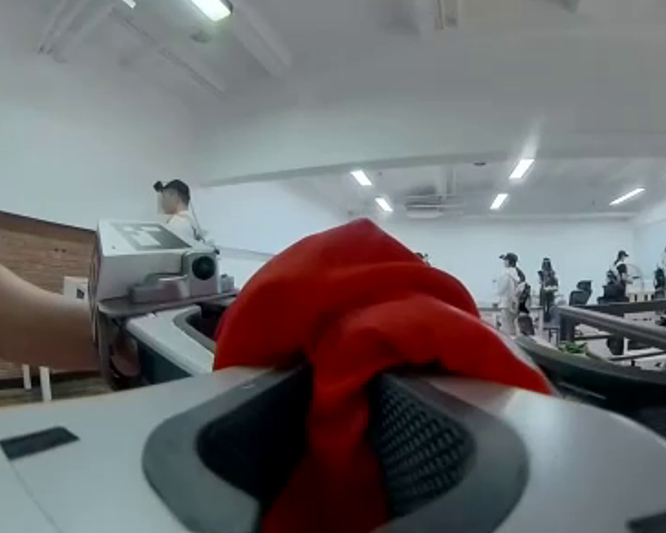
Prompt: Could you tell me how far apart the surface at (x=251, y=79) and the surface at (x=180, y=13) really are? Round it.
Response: About 1.1 metres.

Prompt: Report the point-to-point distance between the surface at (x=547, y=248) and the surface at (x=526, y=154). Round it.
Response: About 3.2 metres.

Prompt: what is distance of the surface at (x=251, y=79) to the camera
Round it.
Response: About 2.7 metres.

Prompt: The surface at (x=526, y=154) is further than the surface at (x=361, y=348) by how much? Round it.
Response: About 1.7 metres.

